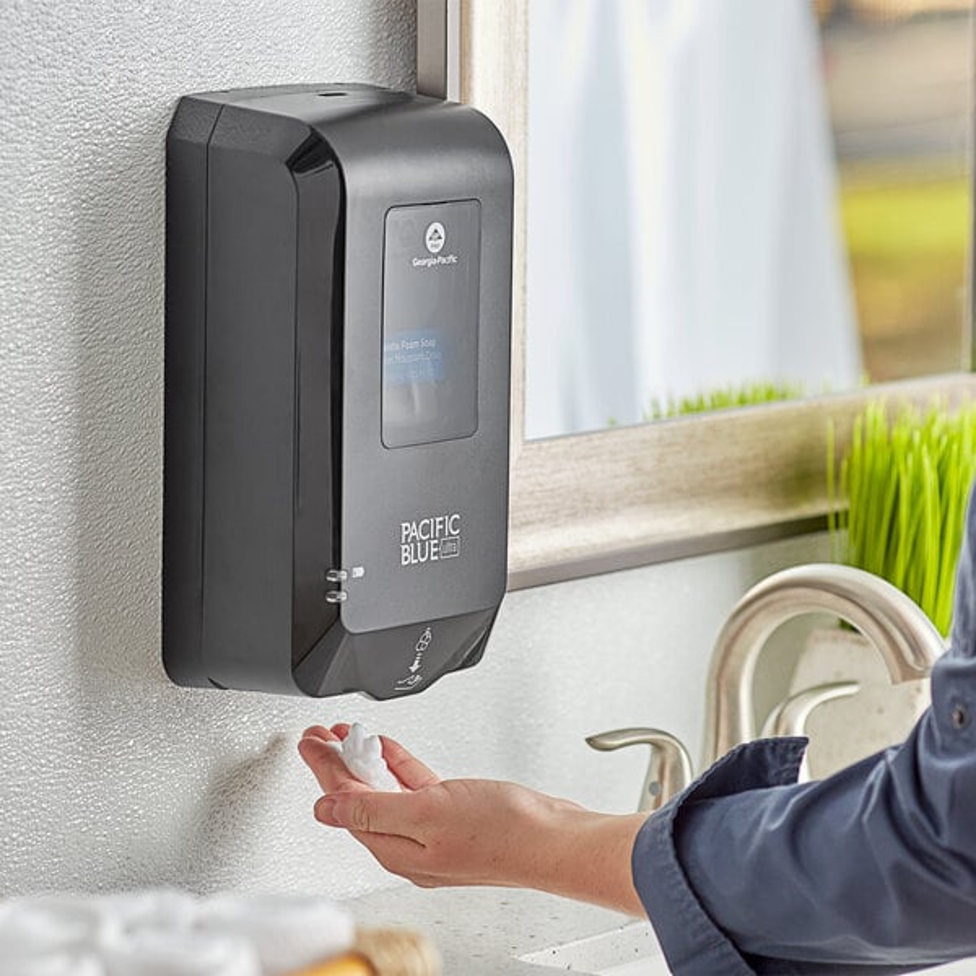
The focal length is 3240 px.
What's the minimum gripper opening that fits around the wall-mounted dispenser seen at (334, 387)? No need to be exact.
17 centimeters
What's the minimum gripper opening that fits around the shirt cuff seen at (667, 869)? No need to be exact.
11 centimeters
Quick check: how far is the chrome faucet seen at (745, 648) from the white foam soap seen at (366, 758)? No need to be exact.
27 centimeters
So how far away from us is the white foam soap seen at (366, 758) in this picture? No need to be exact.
167 centimeters
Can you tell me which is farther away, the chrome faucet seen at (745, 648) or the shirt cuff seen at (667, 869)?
the chrome faucet
